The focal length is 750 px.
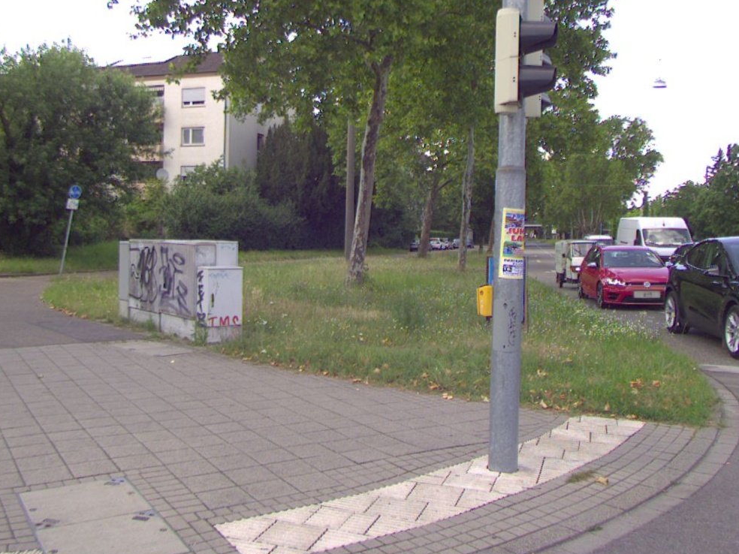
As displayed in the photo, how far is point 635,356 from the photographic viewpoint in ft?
28.8

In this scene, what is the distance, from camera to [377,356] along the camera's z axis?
8.47 metres

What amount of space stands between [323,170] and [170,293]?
4187 centimetres

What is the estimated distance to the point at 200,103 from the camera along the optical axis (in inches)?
2078

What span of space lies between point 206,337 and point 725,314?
7.38 m

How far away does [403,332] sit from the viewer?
35.2 feet

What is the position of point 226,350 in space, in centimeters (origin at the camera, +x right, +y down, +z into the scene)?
(-187, 92, 964)

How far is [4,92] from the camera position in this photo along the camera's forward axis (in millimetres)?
25110

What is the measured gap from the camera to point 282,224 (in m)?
48.4

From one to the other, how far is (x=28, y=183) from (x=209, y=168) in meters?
21.6

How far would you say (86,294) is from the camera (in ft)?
51.1

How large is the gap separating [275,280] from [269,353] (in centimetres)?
1127

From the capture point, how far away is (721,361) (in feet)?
32.9

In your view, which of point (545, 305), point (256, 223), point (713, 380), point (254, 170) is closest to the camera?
point (713, 380)

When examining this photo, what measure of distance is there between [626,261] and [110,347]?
15.2 m

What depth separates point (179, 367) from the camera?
8542 mm

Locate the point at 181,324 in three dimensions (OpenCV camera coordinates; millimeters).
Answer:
(-2862, 698, 11110)

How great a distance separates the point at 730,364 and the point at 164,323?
7875mm

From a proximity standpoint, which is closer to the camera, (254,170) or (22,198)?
(22,198)

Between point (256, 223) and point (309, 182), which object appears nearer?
point (256, 223)

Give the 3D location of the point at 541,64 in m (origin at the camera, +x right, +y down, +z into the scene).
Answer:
(1.05, -1.26, 4.66)

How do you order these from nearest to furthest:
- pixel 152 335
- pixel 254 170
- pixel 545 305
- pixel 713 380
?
pixel 713 380 → pixel 152 335 → pixel 545 305 → pixel 254 170

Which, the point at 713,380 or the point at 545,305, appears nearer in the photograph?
the point at 713,380
